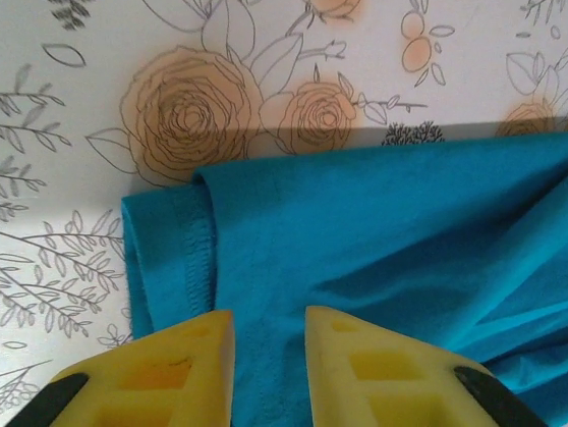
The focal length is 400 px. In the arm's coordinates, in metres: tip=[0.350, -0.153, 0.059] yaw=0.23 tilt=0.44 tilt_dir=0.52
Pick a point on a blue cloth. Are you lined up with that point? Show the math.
Blue cloth: at (450, 244)
Going straight down, the gripper lands at: (231, 271)
Error right in the picture ≈ 0.096 m
Error up in the picture ≈ -0.015 m, after correcting for the viewing angle (in raw pixels, the point is above the landing spot)
Picture right, in the arm's axes = (cos(yaw), sin(yaw)) = (cos(0.23), sin(0.23)) = (0.974, 0.228)
Picture up, in the arm's axes = (-sin(yaw), cos(yaw)) = (-0.228, 0.974)
Move = error right × picture right + error up × picture up = 0.096 × (0.974, 0.228) + (-0.015) × (-0.228, 0.974) = (0.097, 0.007) m
Goal = tip + move = (0.350, -0.153) + (0.097, 0.007) = (0.447, -0.146) m
Length of the move = √(0.097² + 0.007²) = 0.097 m
Lined up (within 0.02 m)? 0.097 ≥ 0.02, so no
